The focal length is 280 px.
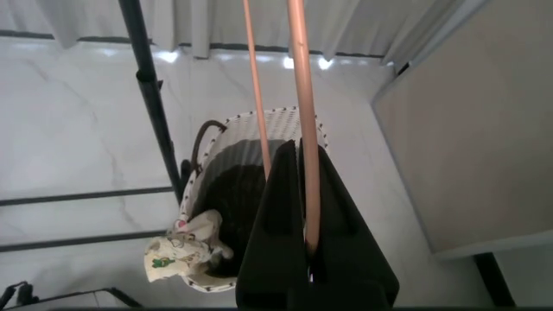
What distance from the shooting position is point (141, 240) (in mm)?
955

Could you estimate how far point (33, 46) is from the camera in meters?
1.15

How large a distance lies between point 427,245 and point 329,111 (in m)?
0.74

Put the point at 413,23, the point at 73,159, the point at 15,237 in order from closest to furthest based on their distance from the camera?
the point at 15,237 → the point at 73,159 → the point at 413,23

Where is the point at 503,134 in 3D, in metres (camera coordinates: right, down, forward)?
(0.756, -0.072, 0.920)

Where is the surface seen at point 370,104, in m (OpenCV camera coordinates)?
(0.501, -0.274, 1.479)

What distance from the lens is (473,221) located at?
1.02 m

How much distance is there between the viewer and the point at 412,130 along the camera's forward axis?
1253 millimetres

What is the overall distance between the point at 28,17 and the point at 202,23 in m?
0.69

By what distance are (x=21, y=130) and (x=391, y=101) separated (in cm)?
155.2

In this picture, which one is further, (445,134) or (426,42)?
(426,42)

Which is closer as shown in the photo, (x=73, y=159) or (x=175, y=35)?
(x=73, y=159)

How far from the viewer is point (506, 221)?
923mm

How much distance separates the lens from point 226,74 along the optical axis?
133.5 cm

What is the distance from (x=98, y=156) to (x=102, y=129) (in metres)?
0.12

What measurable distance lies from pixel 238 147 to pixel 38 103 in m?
0.85

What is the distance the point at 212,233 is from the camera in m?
0.64

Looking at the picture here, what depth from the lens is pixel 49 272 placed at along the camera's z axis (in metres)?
0.86

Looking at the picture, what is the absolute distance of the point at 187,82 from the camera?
1266 mm

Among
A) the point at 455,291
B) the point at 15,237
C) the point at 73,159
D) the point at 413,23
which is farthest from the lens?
the point at 413,23

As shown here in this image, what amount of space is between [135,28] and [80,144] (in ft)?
3.04

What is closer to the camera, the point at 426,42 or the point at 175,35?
the point at 175,35

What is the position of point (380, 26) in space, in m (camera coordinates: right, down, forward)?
(0.543, -0.669, 1.437)
